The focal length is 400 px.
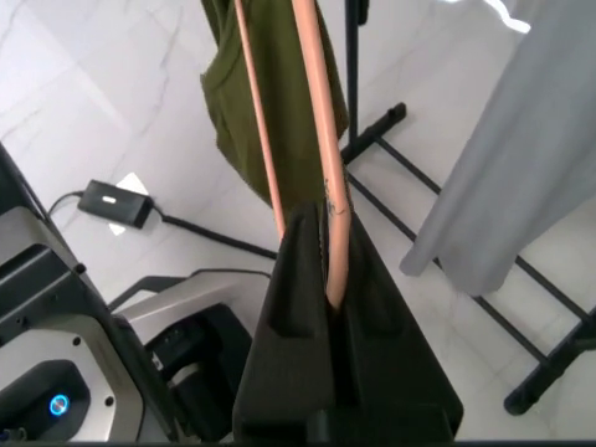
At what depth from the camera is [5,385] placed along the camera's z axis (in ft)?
1.063

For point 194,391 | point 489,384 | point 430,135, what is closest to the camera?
point 194,391

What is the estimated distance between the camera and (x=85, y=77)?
1412 millimetres

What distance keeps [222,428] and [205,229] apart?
1.799ft

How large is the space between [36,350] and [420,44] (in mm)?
1339

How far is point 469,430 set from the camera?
894 mm

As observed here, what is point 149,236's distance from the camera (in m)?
1.150

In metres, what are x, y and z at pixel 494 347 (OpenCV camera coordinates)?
(0.462, 0.289, 0.947)

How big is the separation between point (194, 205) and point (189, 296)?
0.416 m

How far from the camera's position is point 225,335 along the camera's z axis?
78.9cm

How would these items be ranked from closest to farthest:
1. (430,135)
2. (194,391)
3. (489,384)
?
1. (194,391)
2. (489,384)
3. (430,135)

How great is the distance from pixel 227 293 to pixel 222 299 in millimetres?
16

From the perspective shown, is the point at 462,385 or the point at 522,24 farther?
the point at 522,24

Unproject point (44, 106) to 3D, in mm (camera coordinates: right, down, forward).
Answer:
(-896, -415, 1380)

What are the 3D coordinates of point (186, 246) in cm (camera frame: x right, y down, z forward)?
(-31.3, 6.4, 112.9)

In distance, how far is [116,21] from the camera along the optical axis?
4.947 ft

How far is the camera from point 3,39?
153.5cm

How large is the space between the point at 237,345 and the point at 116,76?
3.665 ft

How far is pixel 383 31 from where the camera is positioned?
1337mm

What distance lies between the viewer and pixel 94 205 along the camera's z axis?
116.3 centimetres

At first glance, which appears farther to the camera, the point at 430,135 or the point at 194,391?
the point at 430,135

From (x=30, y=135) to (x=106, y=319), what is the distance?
1.273m

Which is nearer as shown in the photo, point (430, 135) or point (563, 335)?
point (563, 335)
